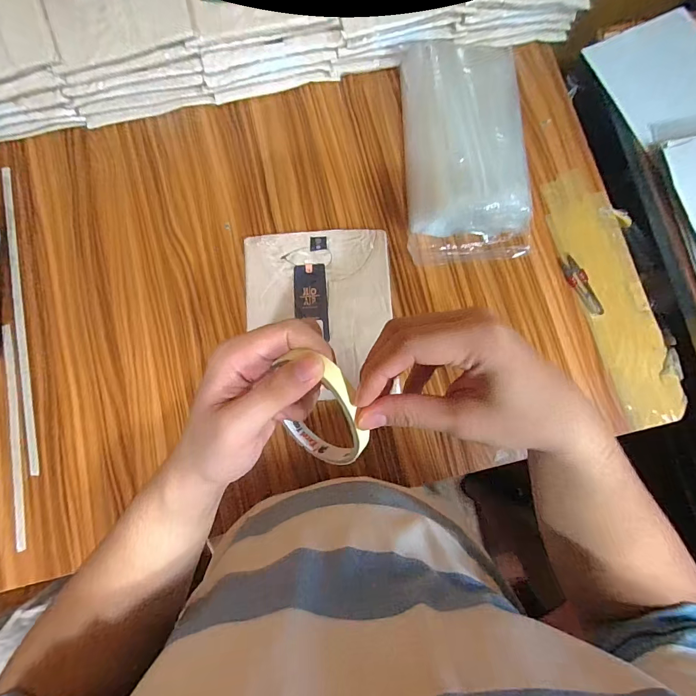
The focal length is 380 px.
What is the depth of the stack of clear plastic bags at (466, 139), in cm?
56.9
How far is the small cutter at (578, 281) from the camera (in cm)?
58.1
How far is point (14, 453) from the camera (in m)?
0.545
